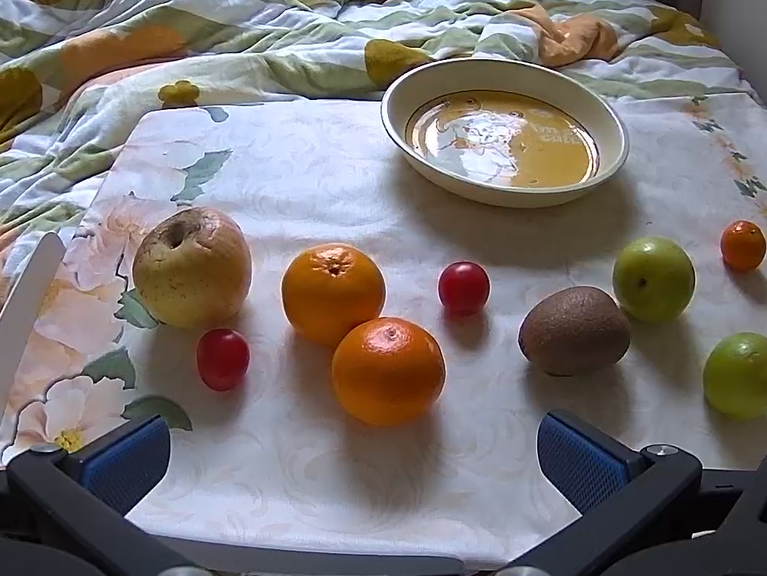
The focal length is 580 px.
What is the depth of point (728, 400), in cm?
26.8
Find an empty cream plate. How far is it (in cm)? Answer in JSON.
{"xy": [506, 144], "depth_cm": 44.7}
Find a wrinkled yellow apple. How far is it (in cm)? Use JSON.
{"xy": [193, 267], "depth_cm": 30.2}
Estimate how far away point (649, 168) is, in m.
0.436
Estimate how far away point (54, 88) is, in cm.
89.9
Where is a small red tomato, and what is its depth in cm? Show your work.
Location: (224, 359)
Opposite edges: (223, 328), (223, 392)
Size in pixels = 392 - 328 = 64 px
True size ≈ 3.5 cm
Depth = focal length × true size / size in pixels = 580 × 3.5 / 64 = 31.7 cm
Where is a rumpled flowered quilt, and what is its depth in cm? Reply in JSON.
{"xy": [47, 73], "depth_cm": 88.4}
